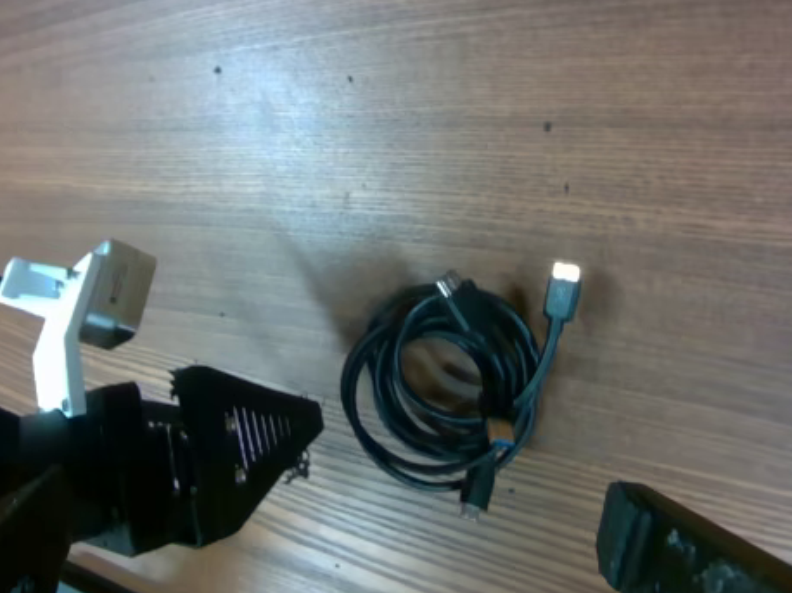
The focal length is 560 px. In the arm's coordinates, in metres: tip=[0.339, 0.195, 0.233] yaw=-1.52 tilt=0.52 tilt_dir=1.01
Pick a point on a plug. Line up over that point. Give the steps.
Plug: at (562, 293)
Spot straight below the gripper: (530, 311)
Offset right in the picture ≈ 0.018 m
Offset up in the picture ≈ 0.014 m
Picture right, in the arm's axes = (cos(yaw), sin(yaw)) = (cos(-1.52), sin(-1.52)) = (0.051, -0.999)
Picture up, in the arm's axes = (-sin(yaw), cos(yaw)) = (0.999, 0.051)
Move = offset right * picture right + offset up * picture up = 0.018 * (0.051, -0.999) + 0.014 * (0.999, 0.051) = (0.015, -0.017) m
Goal = tip + move = (0.339, 0.195) + (0.015, -0.017) = (0.354, 0.178) m
Length of the move = sqrt(0.015^2 + (-0.017)^2) = 0.023 m
Lined up to begin with (within 0.02 m)? 0.023 >= 0.02, so no
